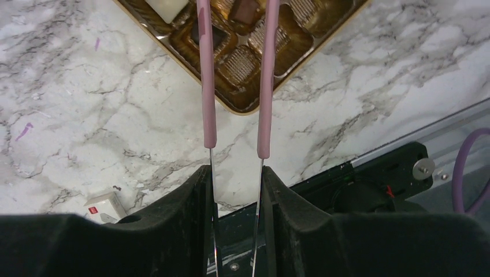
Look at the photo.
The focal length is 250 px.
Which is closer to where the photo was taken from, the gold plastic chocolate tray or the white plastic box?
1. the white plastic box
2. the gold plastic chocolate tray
2.
